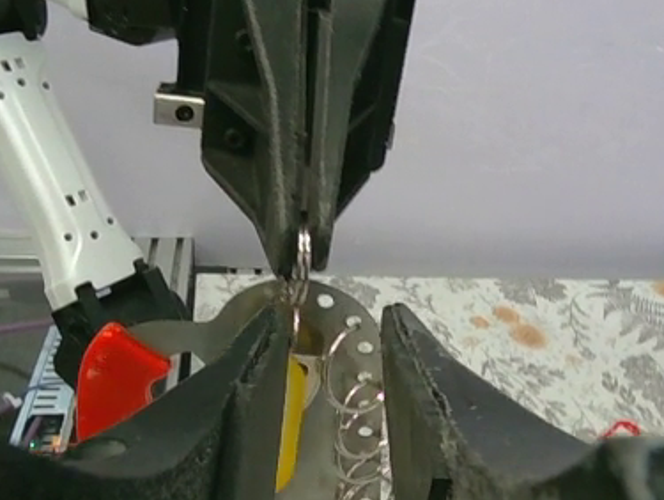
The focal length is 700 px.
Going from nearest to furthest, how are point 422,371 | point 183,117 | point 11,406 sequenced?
point 422,371, point 183,117, point 11,406

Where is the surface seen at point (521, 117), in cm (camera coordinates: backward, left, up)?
(-81.5, -22.5, 15.6)

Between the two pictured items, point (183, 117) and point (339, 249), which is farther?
point (339, 249)

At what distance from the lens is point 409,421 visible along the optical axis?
4.07 inches

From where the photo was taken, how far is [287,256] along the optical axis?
0.159 meters

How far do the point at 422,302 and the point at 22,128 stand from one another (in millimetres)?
464

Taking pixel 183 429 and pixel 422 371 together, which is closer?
pixel 183 429

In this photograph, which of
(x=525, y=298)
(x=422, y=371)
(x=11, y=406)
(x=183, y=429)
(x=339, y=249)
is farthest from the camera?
(x=339, y=249)

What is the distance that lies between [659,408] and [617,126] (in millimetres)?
345

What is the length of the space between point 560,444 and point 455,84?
746 mm

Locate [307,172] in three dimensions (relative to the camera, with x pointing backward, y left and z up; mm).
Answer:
(-166, 6, 18)

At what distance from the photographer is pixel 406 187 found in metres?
0.847

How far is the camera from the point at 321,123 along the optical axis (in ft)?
0.553

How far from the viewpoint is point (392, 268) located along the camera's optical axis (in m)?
0.907

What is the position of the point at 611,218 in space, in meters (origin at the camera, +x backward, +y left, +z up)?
(-0.903, -0.367, 0.041)

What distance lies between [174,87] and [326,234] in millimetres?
96

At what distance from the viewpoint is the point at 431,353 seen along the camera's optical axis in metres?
0.114

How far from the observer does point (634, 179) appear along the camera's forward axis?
877 mm

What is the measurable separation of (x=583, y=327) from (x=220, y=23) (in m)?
0.674

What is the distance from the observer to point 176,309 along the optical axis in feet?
1.725

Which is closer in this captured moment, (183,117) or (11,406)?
(183,117)

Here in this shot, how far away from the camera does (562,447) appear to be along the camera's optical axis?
7.6cm

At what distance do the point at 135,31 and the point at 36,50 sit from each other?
0.220 m
